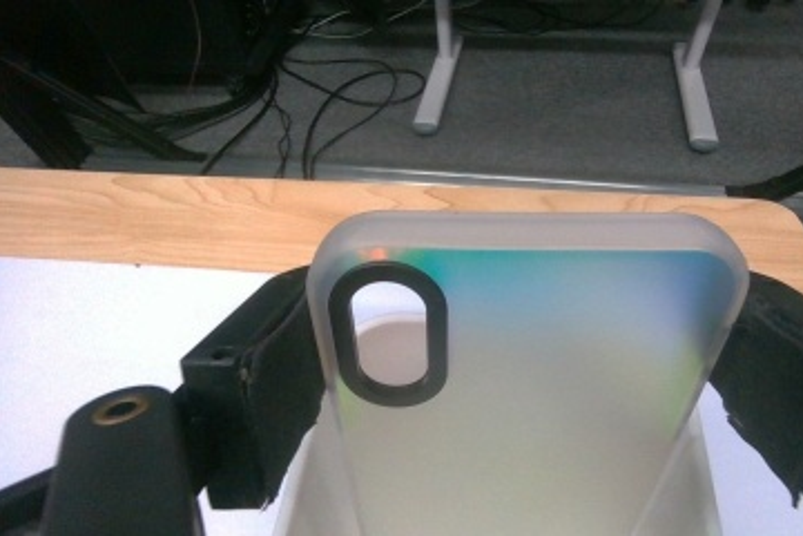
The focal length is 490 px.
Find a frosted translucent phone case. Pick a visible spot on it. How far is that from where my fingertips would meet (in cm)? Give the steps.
Where the fingertips would meet: pixel (505, 295), depth ≈ 11.2 cm
Frosted translucent phone case: pixel (516, 445), depth ≈ 8.7 cm
Forward = object depth − fingertip depth = 8.7 − 11.2 = -2.5 cm
Right of the fingertips ≈ 0.0 cm
Down from the fingertips ≈ 2.6 cm
Straight-line distance = √(forward² + right² + down²) = √((-2.5)² + 0.0² + 2.6²) = 3.6 cm
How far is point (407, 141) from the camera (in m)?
1.343
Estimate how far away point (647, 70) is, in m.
1.511
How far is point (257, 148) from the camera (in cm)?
134.7
